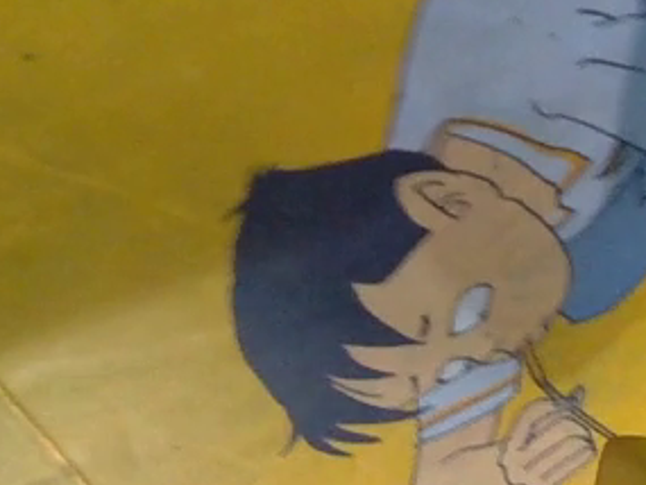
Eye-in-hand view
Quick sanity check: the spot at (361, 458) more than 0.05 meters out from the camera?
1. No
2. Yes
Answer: 2
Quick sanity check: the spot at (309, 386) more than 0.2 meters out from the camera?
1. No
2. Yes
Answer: 1
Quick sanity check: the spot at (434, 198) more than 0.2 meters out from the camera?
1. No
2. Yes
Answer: 1
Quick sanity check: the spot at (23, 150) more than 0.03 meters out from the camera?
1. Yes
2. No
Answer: 1
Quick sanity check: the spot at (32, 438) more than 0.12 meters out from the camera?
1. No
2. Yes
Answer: 1
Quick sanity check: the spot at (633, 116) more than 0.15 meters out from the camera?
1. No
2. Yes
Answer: 1
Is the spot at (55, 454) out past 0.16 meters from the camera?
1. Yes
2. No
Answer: 2
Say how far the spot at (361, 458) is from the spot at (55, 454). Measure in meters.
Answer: 0.034 meters
